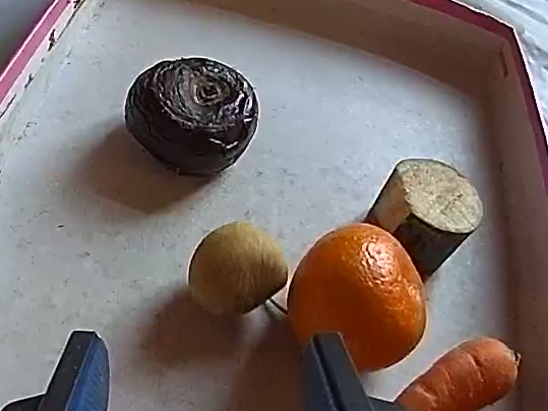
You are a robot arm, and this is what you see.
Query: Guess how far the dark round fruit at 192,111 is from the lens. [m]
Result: 0.195 meters
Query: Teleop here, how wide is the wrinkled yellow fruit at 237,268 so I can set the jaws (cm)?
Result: 2.7 centimeters
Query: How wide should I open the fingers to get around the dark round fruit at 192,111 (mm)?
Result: 41 millimeters
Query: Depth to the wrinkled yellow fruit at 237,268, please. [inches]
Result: 6.4 inches
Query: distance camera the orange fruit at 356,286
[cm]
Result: 15.0 centimeters
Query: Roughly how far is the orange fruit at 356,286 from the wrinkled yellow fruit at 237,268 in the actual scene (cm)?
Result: 3.2 centimeters
